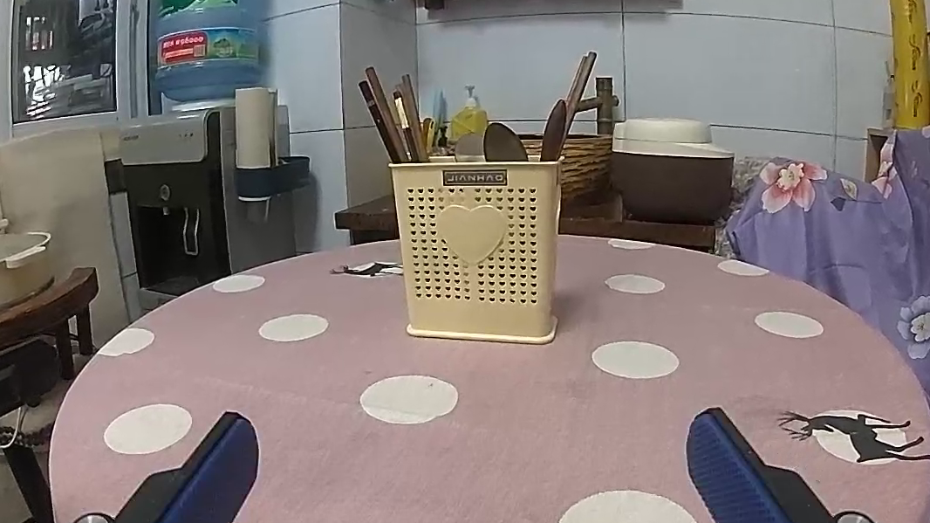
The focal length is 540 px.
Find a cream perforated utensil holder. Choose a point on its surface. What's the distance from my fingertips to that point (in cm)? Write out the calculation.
Where the fingertips would meet: pixel (476, 409), depth ≈ 12.9 cm
Cream perforated utensil holder: pixel (478, 228), depth ≈ 44.0 cm
Forward = object depth − fingertip depth = 44.0 − 12.9 = 31.1 cm
Right of the fingertips ≈ 0.4 cm
Down from the fingertips ≈ -6.4 cm
Straight-line distance = √(forward² + right² + down²) = √(31.1² + 0.4² + (-6.4)²) = 31.8 cm
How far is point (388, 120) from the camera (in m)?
0.445
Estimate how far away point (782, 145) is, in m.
1.225
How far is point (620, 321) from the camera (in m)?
0.495
